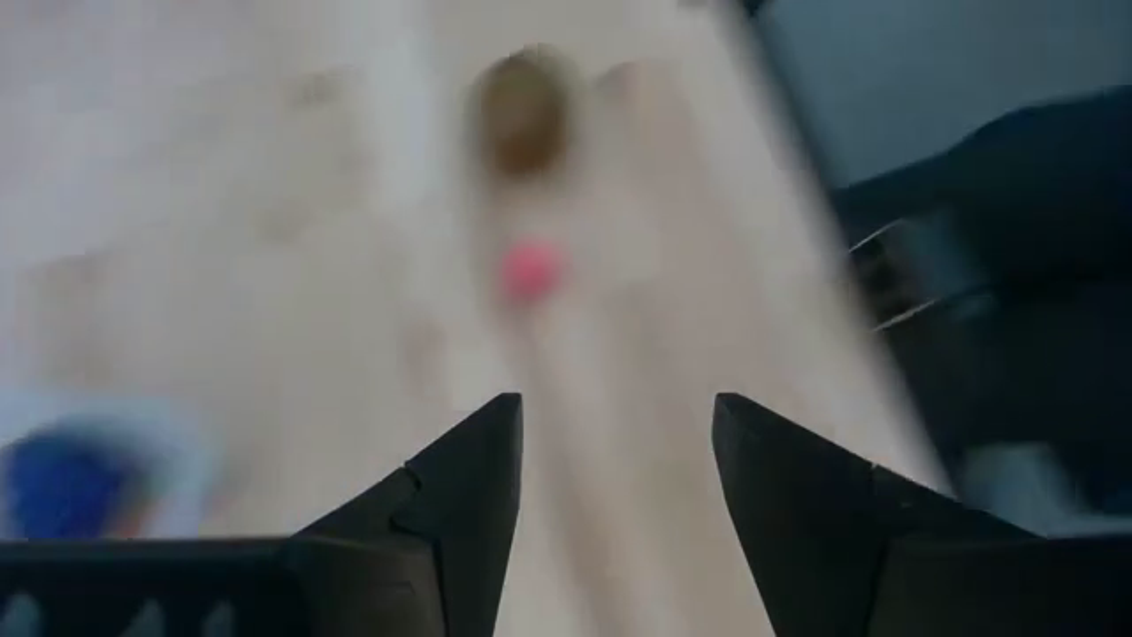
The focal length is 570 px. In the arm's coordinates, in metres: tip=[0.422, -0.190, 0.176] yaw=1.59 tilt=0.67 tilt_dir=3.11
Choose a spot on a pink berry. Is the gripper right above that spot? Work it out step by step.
Pink berry: pixel (533, 262)
Spot straight below the gripper: (580, 478)
Gap right in the picture ≈ -0.025 m
Gap up in the picture ≈ 0.111 m
Picture right, in the arm's axes = (cos(yaw), sin(yaw)) = (cos(1.59), sin(1.59)) = (-0.019, 1.000)
Picture up, in the arm's axes = (-sin(yaw), cos(yaw)) = (-1.000, -0.019)
Move = gap right * picture right + gap up * picture up = -0.025 * (-0.019, 1.000) + 0.111 * (-1.000, -0.019) = (-0.111, -0.027) m
Goal = tip + move = (0.422, -0.190) + (-0.111, -0.027) = (0.311, -0.217) m
Length of the move = sqrt((-0.111)^2 + (-0.027)^2) = 0.114 m
Lined up (within 0.02 m)? 0.114 >= 0.02, so no
